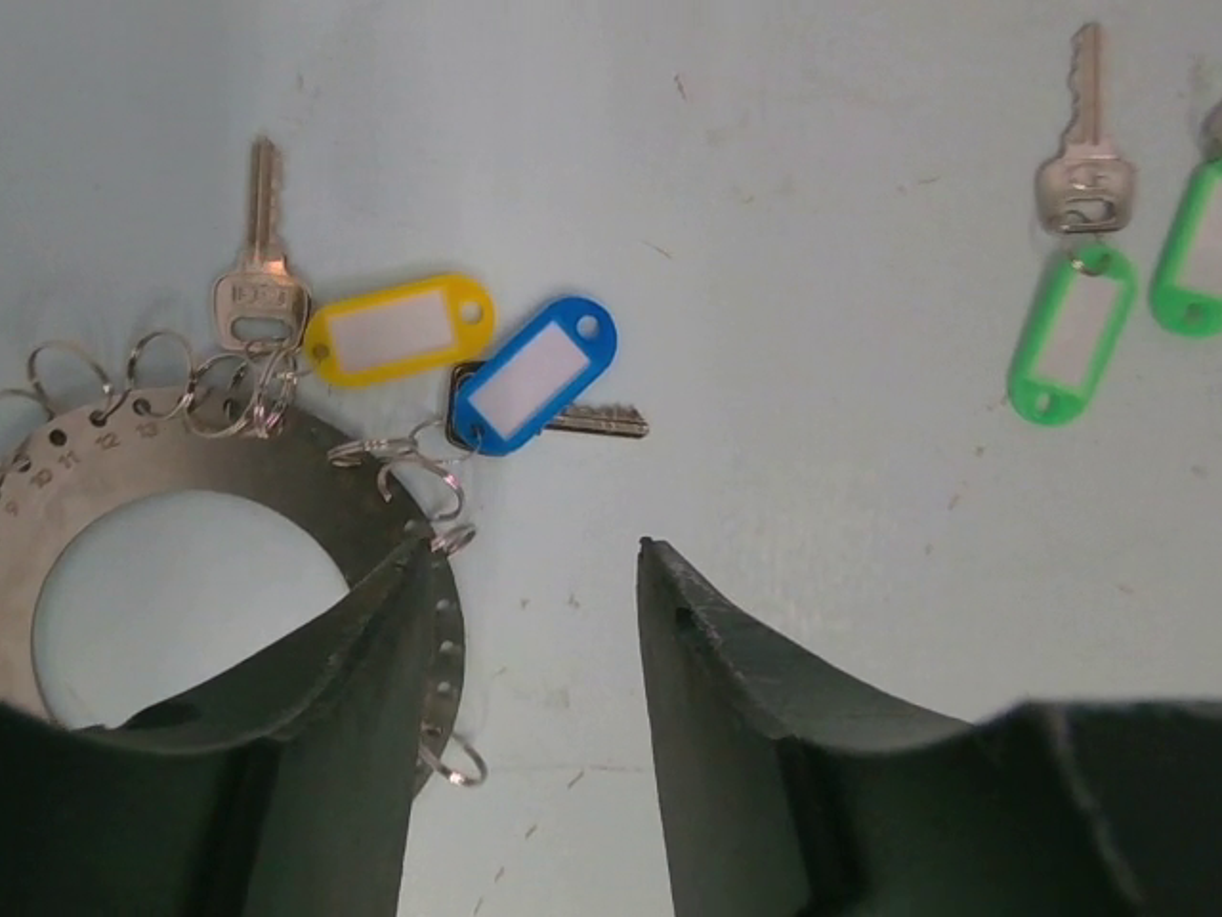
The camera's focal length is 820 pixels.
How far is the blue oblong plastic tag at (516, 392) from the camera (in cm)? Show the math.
Actual span ~ 5.0 cm
Opposite edges: (464, 442), (605, 310)
Apparent span = sqrt((605 - 464)**2 + (442 - 310)**2) = 193 px
Distance = focal length * actual span / apparent span = 820 * 5.0 / 193 = 21.2 cm
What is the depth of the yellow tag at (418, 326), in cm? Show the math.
Actual span ~ 4.9 cm
Opposite edges: (310, 354), (494, 308)
Apparent span = sqrt((494 - 310)**2 + (354 - 308)**2) = 190 px
Distance = focal length * actual span / apparent span = 820 * 4.9 / 190 = 21.1 cm
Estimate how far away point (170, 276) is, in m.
0.208
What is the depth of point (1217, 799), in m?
0.032
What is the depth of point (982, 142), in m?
0.214
